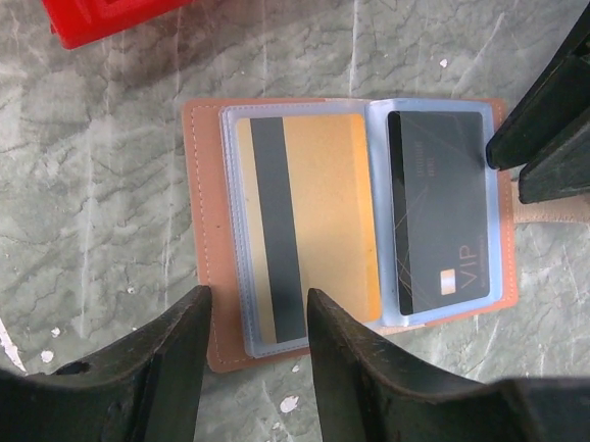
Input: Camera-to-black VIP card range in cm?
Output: 17.3
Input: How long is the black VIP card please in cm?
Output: 8.5
